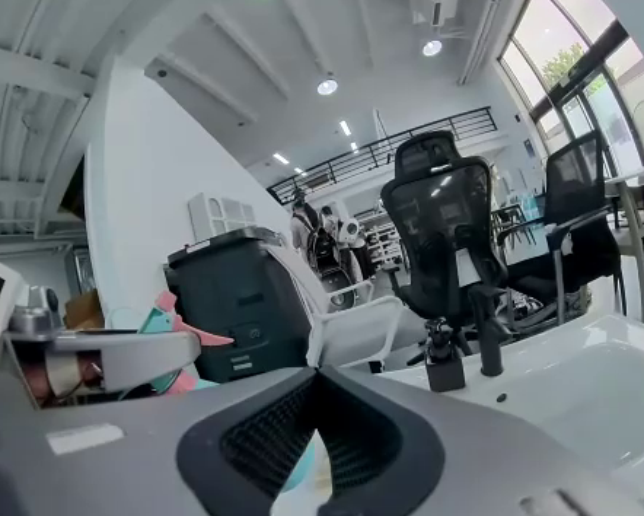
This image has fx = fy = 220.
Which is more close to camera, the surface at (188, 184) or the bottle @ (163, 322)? bottle @ (163, 322)
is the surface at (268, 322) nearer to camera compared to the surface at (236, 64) Yes
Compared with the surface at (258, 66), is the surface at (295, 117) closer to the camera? No
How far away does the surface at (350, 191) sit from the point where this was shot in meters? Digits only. 5.68
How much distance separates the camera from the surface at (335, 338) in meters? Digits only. 0.83
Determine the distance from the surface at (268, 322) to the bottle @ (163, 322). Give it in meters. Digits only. 0.85
